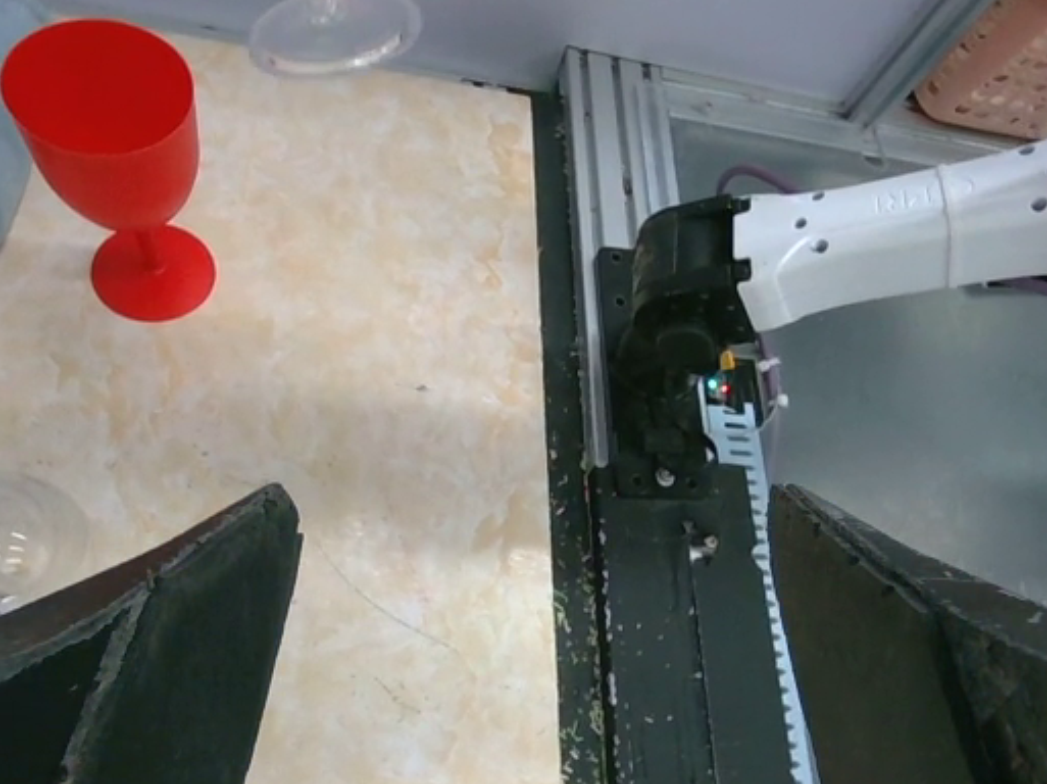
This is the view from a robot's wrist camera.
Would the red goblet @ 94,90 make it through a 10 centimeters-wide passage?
Yes.
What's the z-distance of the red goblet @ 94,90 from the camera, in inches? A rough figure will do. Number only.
16
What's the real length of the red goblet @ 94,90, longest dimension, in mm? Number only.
182
